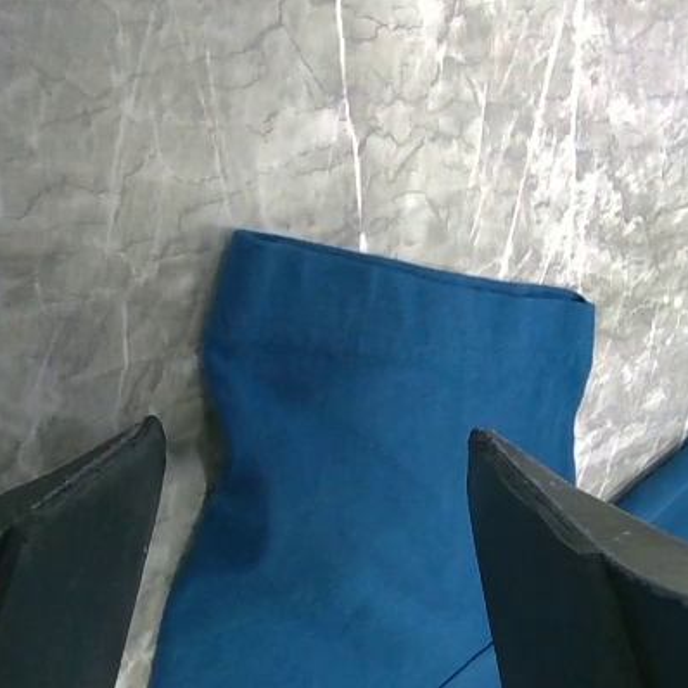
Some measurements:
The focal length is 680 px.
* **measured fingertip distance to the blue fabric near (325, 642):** 3.5 inches.
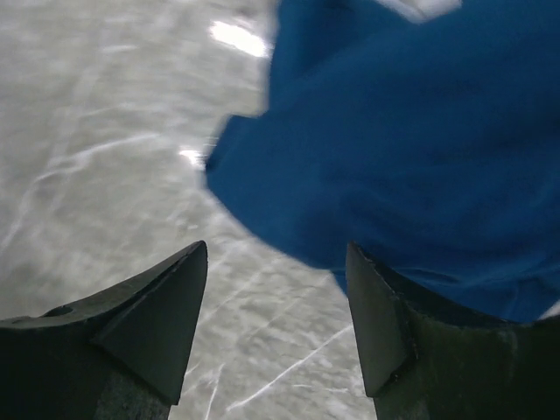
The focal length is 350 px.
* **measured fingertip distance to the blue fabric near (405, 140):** 3.1 inches.
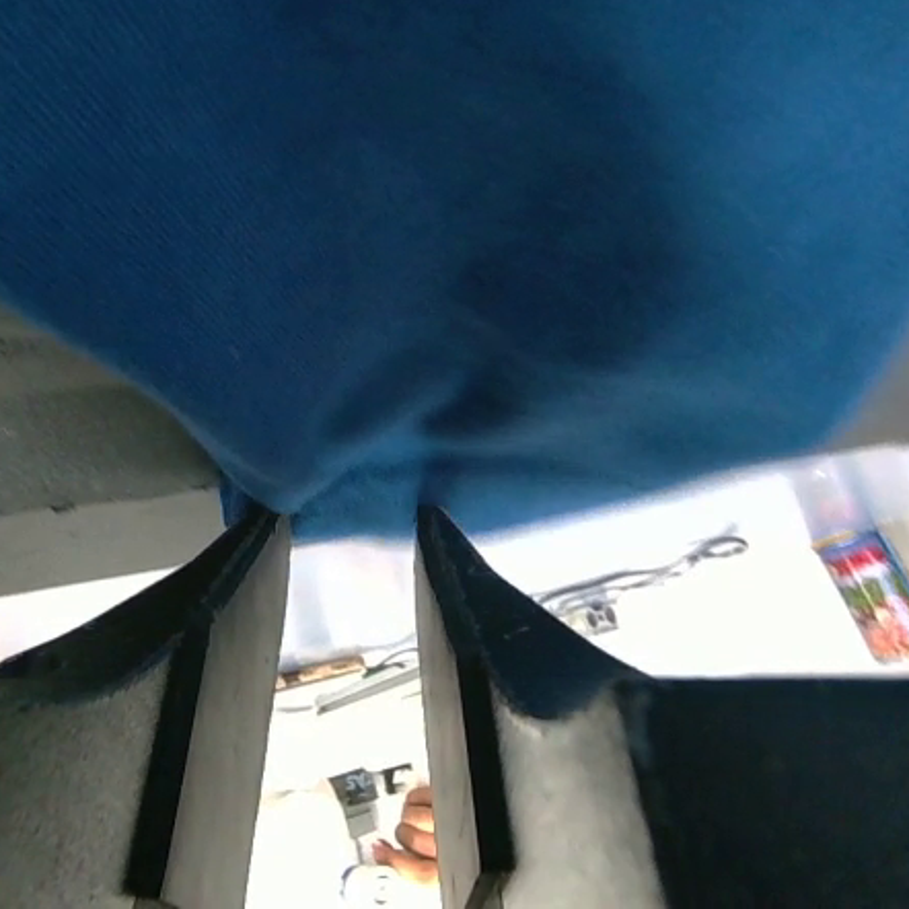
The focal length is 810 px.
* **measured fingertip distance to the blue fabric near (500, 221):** 3.1 inches.
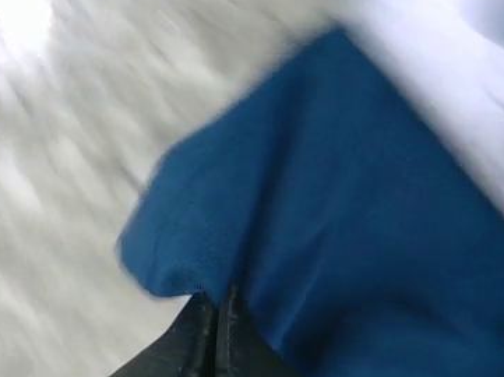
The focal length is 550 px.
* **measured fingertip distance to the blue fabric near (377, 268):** 2.6 inches.
